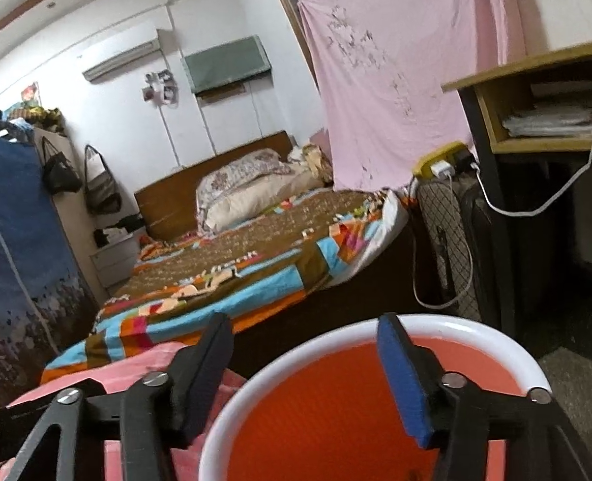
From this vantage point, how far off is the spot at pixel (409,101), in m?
About 1.120 meters.

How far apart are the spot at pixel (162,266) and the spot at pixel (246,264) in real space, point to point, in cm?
About 84.5 centimeters.

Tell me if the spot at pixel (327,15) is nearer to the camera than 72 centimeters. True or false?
False.

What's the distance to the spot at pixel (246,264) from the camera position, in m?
About 1.034 meters.

